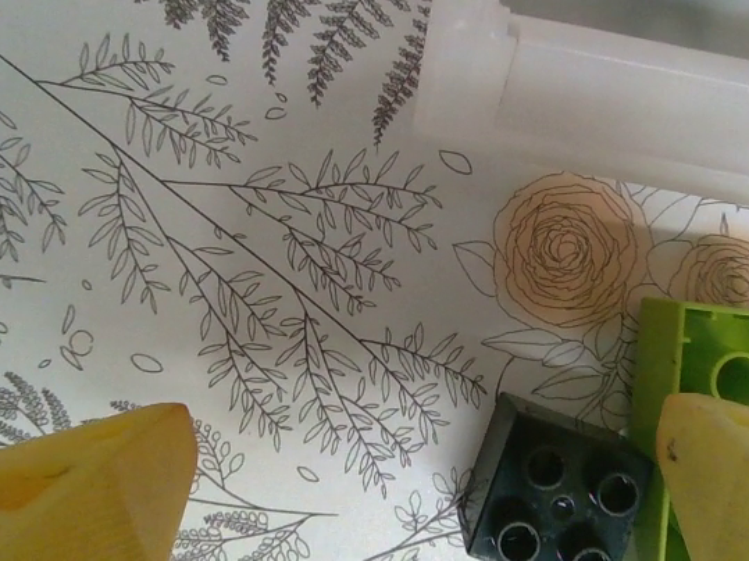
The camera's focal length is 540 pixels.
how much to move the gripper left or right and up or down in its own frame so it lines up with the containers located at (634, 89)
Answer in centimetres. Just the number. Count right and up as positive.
[3.7, 5.2]

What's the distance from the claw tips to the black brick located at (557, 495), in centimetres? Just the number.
4.0

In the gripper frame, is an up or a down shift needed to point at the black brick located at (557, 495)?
down

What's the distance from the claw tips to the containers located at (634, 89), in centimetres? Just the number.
6.9

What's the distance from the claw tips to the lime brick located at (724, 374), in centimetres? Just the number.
7.3

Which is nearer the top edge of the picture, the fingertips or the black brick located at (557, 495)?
the fingertips

